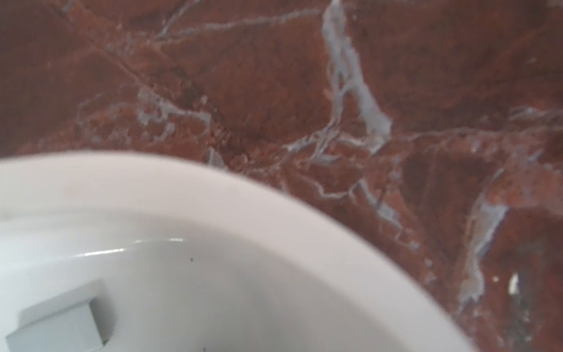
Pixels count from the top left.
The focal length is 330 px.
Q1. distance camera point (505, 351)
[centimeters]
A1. Point (505, 351) appears at a camera distance of 11.2cm.

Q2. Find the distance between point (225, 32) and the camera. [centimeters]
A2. From the viewpoint of this photo, point (225, 32) is 10.0cm away.

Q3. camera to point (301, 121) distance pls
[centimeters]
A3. Seen from the camera, point (301, 121) lies at a depth of 10.3cm.

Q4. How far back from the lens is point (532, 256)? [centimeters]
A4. Looking through the camera, point (532, 256) is about 11.5cm away.

